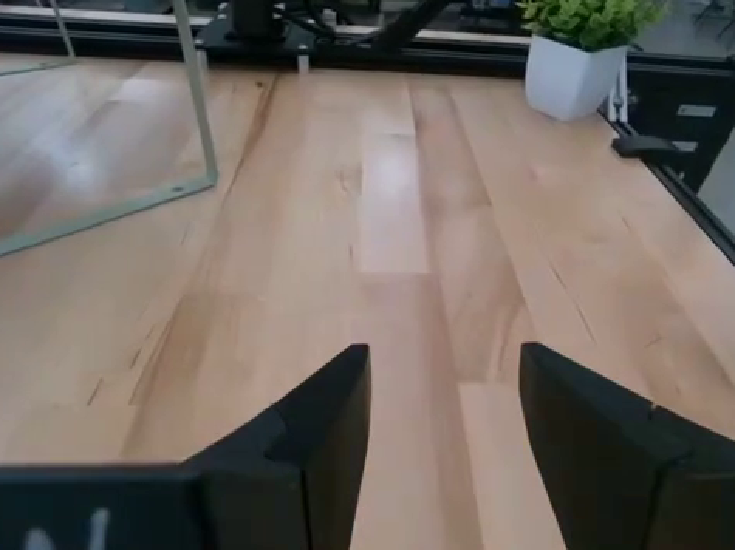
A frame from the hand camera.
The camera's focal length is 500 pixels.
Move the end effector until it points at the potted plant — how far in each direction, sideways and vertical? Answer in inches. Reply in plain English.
That's 5.7 inches right and 4.5 inches up.

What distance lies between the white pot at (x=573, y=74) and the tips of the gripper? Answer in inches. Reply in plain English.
Estimated at 16.6 inches.

